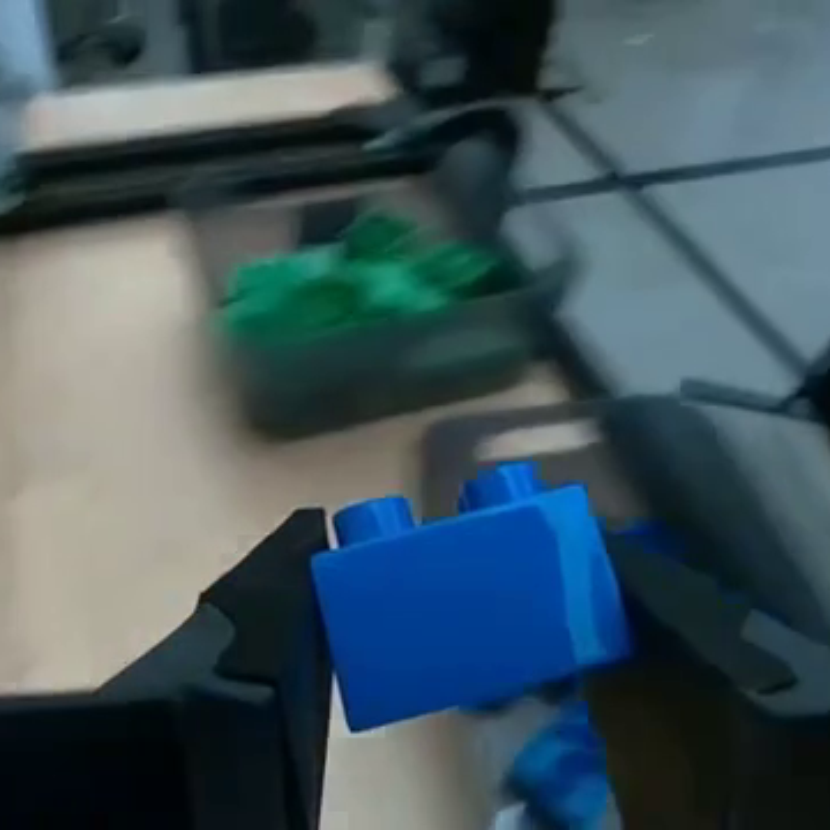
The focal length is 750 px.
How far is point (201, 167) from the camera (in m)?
0.548
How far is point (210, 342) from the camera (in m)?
0.441
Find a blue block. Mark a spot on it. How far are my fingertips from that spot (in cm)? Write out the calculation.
Where the fingertips would meet: at (465, 545), depth ≈ 10.9 cm
Blue block: at (469, 600), depth ≈ 7.8 cm
Ahead = object depth - fingertip depth = 7.8 - 10.9 = -3.1 cm
Right of the fingertips ≈ -0.3 cm
Down from the fingertips ≈ 0.1 cm
Total distance = √(ahead² + right² + down²) = √((-3.1)² + (-0.3)² + 0.1²) = 3.1 cm
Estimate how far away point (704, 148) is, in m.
2.344
